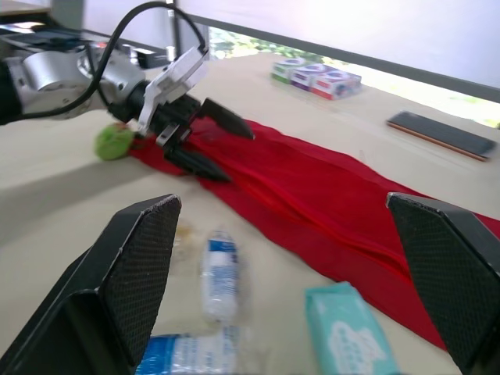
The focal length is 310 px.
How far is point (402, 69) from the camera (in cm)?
72.0
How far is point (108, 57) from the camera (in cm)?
29.8
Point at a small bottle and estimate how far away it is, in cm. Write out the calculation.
Location: (219, 267)
Edge pixels: (201, 277), (238, 277)
Apparent span = 238 - 201 = 37 px
Actual span ~ 3.0 cm
Distance from the camera = focal length * actual span / apparent span = 310 * 3.0 / 37 = 25.1 cm
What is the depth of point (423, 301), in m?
0.08
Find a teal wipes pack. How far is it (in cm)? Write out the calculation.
Location: (349, 341)
Edge pixels: (313, 344), (377, 324)
Apparent span = sqrt((377 - 313)**2 + (344 - 324)**2) = 67 px
Actual span ~ 4.5 cm
Distance from the camera = focal length * actual span / apparent span = 310 * 4.5 / 67 = 20.8 cm
